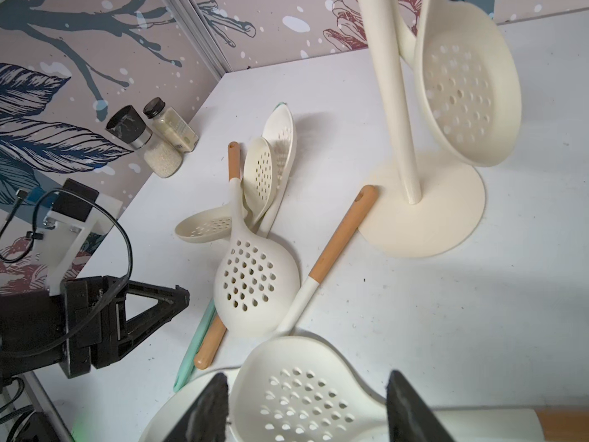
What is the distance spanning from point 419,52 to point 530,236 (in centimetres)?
19.7

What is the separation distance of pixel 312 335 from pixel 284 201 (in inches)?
7.40

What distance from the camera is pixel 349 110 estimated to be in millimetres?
456

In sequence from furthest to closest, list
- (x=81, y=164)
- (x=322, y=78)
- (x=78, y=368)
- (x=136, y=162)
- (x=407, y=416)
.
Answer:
(x=136, y=162) → (x=81, y=164) → (x=322, y=78) → (x=78, y=368) → (x=407, y=416)

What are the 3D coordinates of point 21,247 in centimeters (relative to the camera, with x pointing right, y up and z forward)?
(-50.7, -4.5, 53.9)

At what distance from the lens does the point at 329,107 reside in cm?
48.6

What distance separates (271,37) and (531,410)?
74.1 centimetres

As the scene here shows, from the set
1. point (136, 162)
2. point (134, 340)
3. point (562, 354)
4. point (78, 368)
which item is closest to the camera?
point (562, 354)

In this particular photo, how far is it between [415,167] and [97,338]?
12.61 inches

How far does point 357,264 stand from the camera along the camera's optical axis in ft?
1.03

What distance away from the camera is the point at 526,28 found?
38.1 centimetres

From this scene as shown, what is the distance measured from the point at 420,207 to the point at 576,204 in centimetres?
13.2

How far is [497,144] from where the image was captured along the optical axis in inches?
7.75

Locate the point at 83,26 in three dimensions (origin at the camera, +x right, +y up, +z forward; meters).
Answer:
(-0.410, 0.351, 0.564)

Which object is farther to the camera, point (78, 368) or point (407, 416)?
point (78, 368)

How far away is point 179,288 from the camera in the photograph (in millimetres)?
298

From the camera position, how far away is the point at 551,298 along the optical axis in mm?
221

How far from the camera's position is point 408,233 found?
0.30 metres

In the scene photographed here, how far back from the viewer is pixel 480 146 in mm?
192

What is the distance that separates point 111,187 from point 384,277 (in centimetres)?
62.6

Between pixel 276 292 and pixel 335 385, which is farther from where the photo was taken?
pixel 276 292

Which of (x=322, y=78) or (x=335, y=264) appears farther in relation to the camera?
(x=322, y=78)

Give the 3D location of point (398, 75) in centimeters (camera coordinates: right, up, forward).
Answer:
(7.8, 10.1, 20.8)
